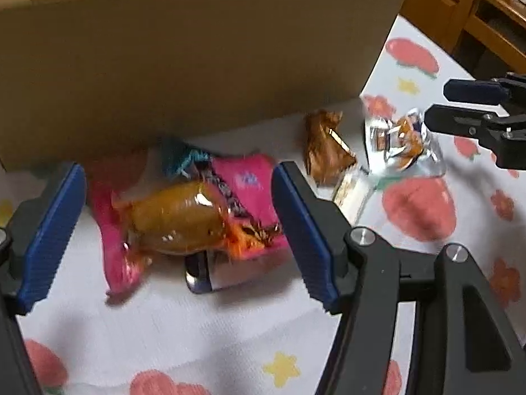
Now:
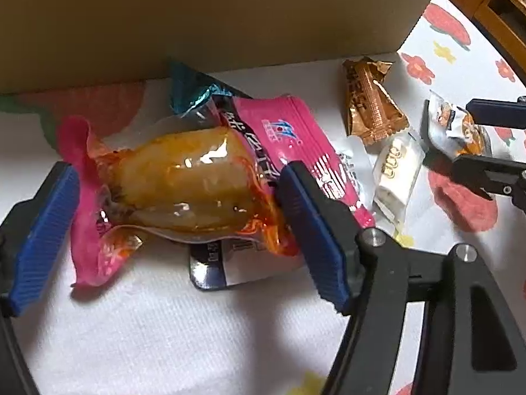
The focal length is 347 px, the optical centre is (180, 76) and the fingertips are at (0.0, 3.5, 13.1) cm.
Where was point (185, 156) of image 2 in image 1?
[174, 201]
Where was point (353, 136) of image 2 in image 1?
[311, 175]
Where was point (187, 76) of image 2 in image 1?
[176, 145]
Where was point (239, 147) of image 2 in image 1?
[211, 195]
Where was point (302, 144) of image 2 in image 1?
[264, 189]
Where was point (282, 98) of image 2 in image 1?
[251, 155]
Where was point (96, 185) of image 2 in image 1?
[118, 226]
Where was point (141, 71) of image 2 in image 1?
[143, 139]
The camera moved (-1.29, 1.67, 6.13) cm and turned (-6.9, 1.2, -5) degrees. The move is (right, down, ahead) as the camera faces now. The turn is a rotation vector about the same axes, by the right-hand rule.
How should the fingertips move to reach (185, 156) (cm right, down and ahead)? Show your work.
Same point in image 1: (174, 201)
Lens distortion: small
With the camera's turn undone = (174, 201) rotated by (6.9, -1.2, 5) degrees = (158, 154)
Shift in x = 158 - 185 = -27 px
Pixels from centre = 158 - 180 = -22 px
Depth = (focal length * move right - pixels from centre * move ahead) / shift = (347 * (-1.29) - (-22) * 6.13) / (-27) = (-447.63 - (-134.86)) / (-27) = -312.77 / (-27) = 11.6 cm
Right of the camera = (x - centre x) * depth / focal length = (185 - 180) * 11.6 / 347 = 0.2 cm
Down from the camera = (y - centre y) * depth / focal length = (156 - 76) * 11.6 / 347 = 2.7 cm
Offset = (right, down, depth) - fingertips = (0.2, 2.7, 11.6) - (0.0, 3.5, 13.1) = (0.2, -0.8, -1.5) cm
Would closing now pinch that exact spot? maybe
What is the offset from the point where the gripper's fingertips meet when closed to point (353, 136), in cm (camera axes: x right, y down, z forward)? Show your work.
Same point in image 1: (311, 175)
Lens distortion: too large to triangulate
Depth ~ 15.9 cm
Right of the camera ~ 8.8 cm
Down from the camera ~ 3.0 cm
Offset = (right, down, depth) - fingertips = (8.8, 3.0, 15.9) - (0.0, 3.5, 13.1) = (8.8, -0.5, 2.8) cm
Would closing now pinch that exact spot? no
